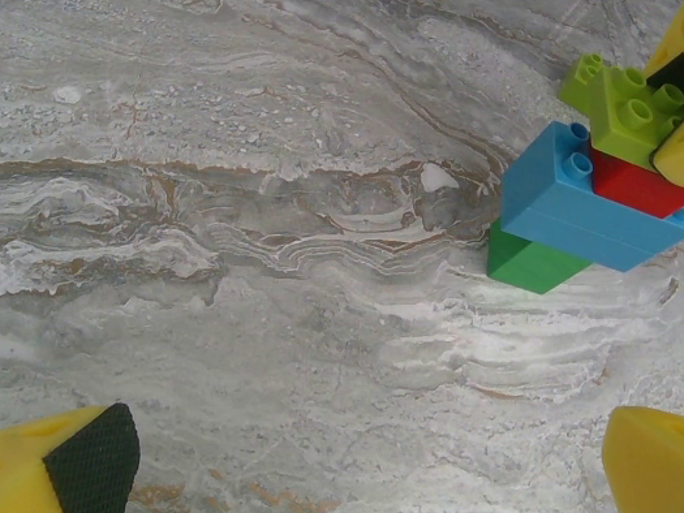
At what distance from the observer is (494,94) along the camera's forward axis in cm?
31.4

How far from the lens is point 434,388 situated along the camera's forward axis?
8.51 inches

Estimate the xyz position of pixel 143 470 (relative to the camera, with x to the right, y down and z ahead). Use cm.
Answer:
(-6.6, 7.2, 17.4)

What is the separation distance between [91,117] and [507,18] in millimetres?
285

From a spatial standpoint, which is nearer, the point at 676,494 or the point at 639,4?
the point at 676,494

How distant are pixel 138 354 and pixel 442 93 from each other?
8.64 inches

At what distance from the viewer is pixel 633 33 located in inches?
15.76

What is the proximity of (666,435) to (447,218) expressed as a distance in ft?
0.625

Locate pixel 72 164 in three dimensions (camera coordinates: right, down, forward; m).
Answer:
(-0.112, -0.038, 0.215)

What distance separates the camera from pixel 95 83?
0.235 m

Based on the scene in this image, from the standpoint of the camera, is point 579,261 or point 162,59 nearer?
point 579,261

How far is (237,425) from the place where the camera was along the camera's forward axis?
0.618 ft

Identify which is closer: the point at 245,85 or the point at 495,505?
the point at 495,505

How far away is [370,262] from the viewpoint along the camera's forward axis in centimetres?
23.5

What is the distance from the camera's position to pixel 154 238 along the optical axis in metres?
0.211

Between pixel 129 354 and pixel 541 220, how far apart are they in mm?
164

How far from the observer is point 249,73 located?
0.264 metres
